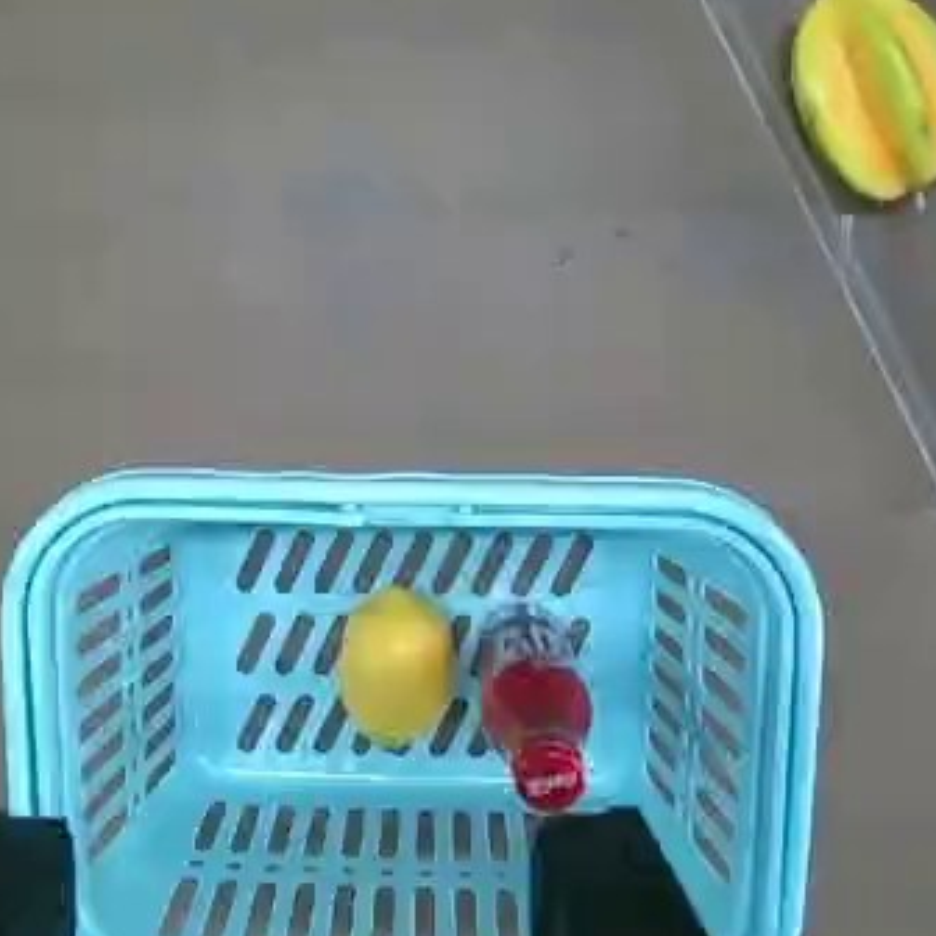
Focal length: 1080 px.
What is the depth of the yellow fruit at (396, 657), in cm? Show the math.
Real size ≈ 8.1 cm
Edge pixels: (396, 589), (396, 745)
Size in the image = 745 − 589 = 156 px
Depth = focal length × real size ÷ size in the image = 1080 × 8.1 ÷ 156 = 56.1 cm
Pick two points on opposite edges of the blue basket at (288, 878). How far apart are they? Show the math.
Real size ≈ 31.9 cm
Edge pixels: (10, 751), (812, 763)
Size in the image = √((812 − 10)² + (763 − 751)²) = 802 px
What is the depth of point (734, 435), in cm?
58.0
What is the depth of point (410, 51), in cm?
56.2
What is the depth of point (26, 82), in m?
0.575
